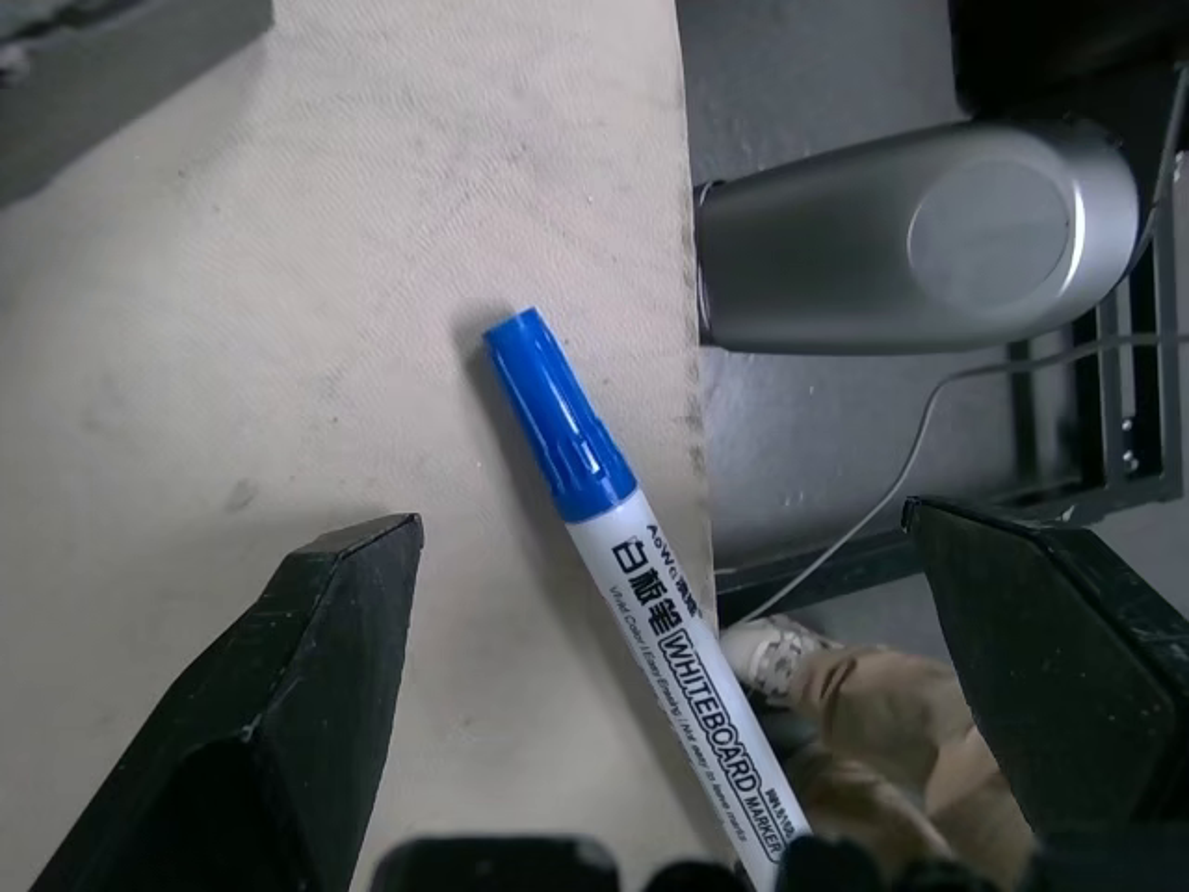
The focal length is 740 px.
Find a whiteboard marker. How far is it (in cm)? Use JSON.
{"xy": [621, 603], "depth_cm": 12.0}
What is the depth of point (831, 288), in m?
0.309
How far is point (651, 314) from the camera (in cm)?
12.1
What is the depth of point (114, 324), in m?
0.099
